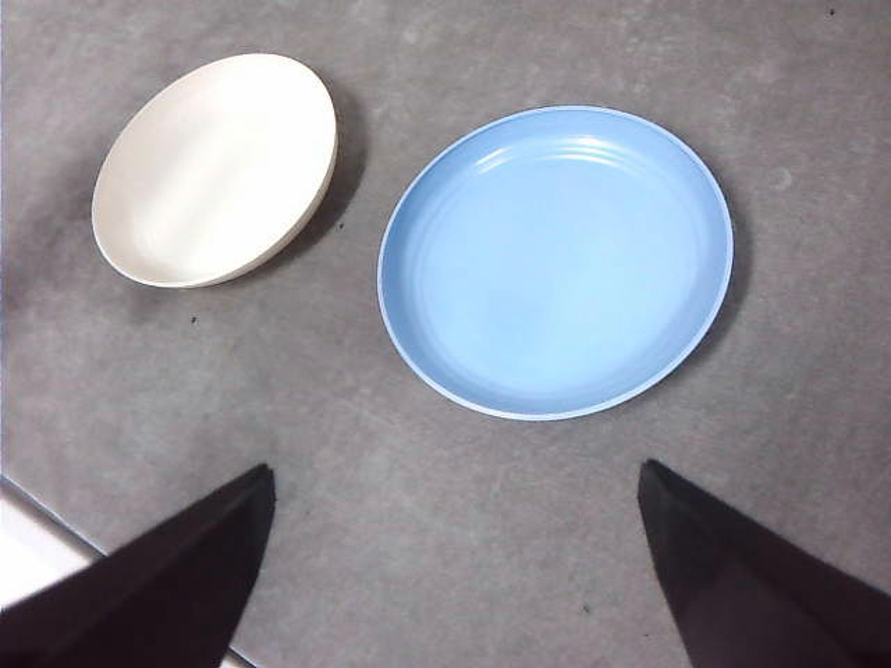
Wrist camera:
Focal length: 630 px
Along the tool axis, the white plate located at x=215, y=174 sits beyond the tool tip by 39.0 centimetres.
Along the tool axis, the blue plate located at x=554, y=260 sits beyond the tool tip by 26.2 centimetres.
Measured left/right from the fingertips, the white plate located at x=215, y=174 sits 18.5 centimetres left.
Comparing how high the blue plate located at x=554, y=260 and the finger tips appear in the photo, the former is higher.
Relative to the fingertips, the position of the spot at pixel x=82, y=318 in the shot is higher.
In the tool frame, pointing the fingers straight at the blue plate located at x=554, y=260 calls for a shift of 5.8 centimetres right and 2.4 centimetres down.
